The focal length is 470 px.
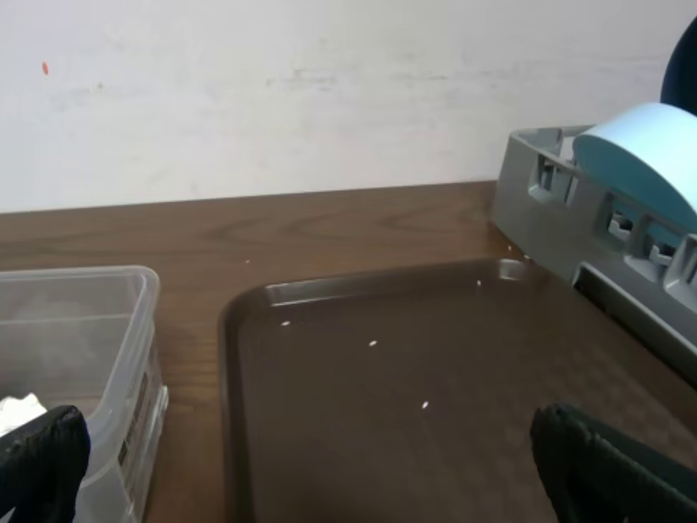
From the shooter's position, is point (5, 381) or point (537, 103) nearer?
point (5, 381)

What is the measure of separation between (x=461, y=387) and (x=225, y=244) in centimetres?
28.4

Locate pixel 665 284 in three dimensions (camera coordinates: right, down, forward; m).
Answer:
(0.222, 0.016, 0.346)

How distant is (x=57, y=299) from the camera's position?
10.70 inches

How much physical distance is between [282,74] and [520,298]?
14.02 inches

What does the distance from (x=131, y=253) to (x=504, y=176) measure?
0.41m

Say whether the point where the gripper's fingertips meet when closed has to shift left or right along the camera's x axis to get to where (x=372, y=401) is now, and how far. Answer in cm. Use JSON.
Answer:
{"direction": "right", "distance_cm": 2.3}

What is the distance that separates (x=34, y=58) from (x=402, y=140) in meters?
0.43

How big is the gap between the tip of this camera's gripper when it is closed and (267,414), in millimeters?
221

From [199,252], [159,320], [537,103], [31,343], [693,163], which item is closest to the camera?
[31,343]

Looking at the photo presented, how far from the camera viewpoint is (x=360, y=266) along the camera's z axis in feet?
1.53

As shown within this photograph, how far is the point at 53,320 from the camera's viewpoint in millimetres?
278

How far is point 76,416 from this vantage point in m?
0.09

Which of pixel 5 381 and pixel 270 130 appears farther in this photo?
pixel 270 130

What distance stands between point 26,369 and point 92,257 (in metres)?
0.19

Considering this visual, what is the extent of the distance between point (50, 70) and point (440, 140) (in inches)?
18.40

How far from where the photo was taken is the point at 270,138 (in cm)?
57.5

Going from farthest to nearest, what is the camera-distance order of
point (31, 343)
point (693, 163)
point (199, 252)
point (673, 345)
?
1. point (199, 252)
2. point (673, 345)
3. point (693, 163)
4. point (31, 343)

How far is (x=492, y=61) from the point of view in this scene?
0.59m

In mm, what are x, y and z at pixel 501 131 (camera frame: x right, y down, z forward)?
(200, -171, 637)

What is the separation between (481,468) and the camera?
0.908 feet

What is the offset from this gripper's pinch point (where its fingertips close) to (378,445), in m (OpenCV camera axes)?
(0.026, 0.077, 0.192)

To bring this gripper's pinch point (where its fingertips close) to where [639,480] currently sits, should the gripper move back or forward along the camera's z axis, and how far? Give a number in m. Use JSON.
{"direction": "back", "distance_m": 0.025}

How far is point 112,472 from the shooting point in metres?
0.20

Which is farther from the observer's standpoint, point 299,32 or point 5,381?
point 299,32

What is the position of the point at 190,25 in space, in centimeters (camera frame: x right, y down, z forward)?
(-17.1, -25.5, 49.6)

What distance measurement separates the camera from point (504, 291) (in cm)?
43.2
